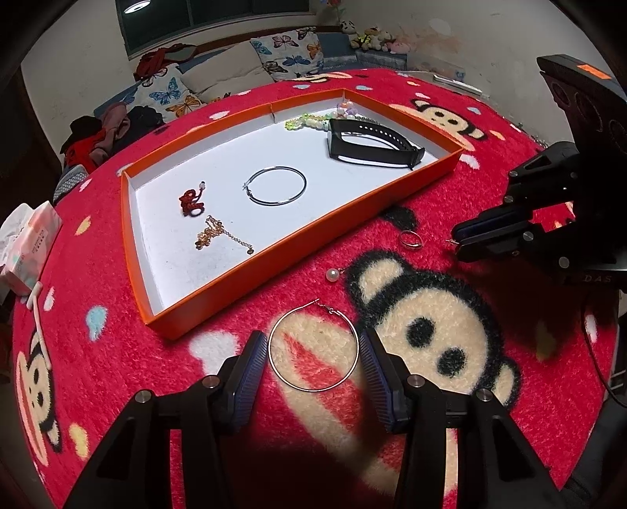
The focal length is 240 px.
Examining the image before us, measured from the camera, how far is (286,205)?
177 mm

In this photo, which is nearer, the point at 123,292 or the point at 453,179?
the point at 123,292

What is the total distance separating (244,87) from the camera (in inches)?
47.76

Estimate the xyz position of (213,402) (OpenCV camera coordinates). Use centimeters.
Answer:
(-3.5, 4.6, 7.1)

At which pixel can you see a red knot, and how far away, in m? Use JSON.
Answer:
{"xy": [190, 204], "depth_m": 0.172}

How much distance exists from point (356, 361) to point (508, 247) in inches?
4.33

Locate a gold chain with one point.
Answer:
[214,235]

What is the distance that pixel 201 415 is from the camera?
0.060 m

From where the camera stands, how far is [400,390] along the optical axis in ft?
0.243

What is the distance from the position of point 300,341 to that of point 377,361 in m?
0.047

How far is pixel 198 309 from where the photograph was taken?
11.8cm

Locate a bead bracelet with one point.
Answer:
[314, 122]

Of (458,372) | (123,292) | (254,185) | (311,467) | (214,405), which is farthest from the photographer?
(254,185)

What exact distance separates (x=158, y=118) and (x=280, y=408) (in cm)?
140.2

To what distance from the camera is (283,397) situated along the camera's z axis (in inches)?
4.39

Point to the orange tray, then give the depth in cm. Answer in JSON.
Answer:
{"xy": [274, 266], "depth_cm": 13.6}

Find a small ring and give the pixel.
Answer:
[405, 239]

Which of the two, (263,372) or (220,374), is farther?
(263,372)

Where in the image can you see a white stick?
(34, 307)

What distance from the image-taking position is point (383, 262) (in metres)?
0.151

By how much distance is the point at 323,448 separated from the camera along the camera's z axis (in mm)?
97

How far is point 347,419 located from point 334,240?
111 millimetres

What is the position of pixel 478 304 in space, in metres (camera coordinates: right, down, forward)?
(0.109, 0.021, 0.133)
